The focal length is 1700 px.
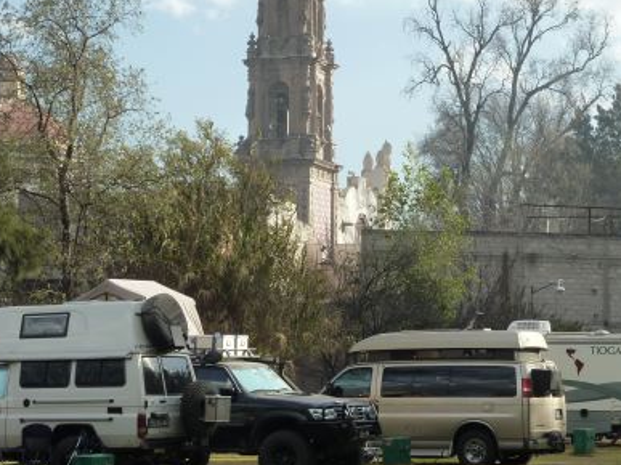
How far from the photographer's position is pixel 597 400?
3745 cm

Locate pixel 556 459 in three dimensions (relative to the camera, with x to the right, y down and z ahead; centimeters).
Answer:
(464, 429, 3203)

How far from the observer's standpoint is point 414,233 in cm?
5944

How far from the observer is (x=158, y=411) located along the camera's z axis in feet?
75.7

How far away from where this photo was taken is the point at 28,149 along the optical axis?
37.9 metres

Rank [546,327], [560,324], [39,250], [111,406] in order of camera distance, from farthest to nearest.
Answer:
[560,324]
[546,327]
[39,250]
[111,406]

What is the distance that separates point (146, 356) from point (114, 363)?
1.45ft

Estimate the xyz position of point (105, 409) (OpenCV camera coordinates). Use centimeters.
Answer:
(-279, 241, 2309)

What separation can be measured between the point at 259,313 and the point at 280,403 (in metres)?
18.0

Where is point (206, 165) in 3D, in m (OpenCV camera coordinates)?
(-2.65, -1.69, 43.16)

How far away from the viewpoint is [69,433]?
23394mm

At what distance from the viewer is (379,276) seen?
5457 centimetres

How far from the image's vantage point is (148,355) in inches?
914

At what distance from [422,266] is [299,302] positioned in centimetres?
1303

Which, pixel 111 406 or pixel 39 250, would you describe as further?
pixel 39 250

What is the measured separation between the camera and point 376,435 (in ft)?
83.6

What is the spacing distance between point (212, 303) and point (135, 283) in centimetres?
1066

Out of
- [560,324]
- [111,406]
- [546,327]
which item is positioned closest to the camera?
[111,406]

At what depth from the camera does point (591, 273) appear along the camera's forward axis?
65.9 metres

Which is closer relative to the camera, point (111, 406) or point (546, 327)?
point (111, 406)

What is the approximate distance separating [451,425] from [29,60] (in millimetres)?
14739

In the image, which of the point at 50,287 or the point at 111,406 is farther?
the point at 50,287

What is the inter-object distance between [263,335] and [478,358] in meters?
13.6
